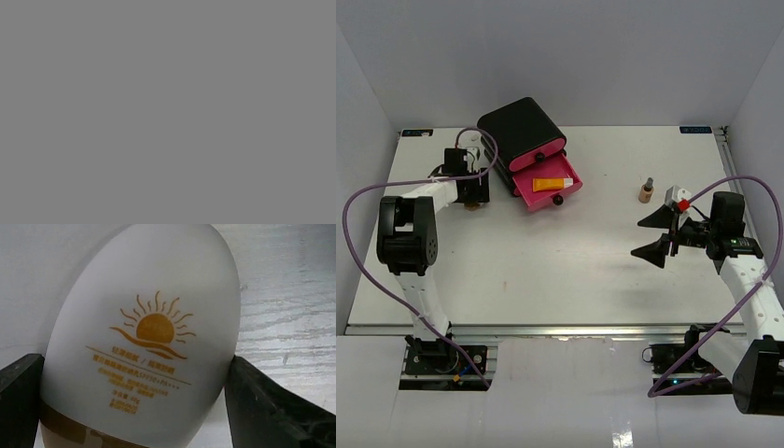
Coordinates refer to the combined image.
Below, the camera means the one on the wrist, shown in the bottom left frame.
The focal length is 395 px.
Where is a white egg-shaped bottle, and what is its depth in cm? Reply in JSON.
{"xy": [150, 317], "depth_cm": 12.5}
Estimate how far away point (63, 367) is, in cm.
13.0
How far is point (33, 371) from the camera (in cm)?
13.4
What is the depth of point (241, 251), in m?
0.14
